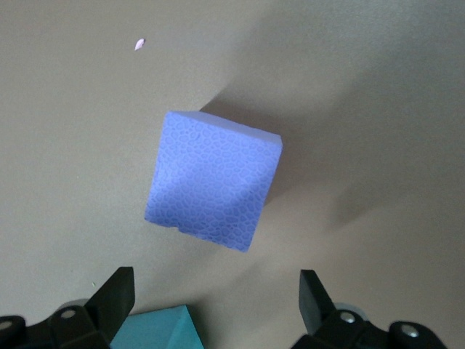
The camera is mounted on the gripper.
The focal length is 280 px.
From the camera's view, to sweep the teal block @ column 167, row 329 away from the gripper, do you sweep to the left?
yes
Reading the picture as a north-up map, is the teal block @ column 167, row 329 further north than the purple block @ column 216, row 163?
no
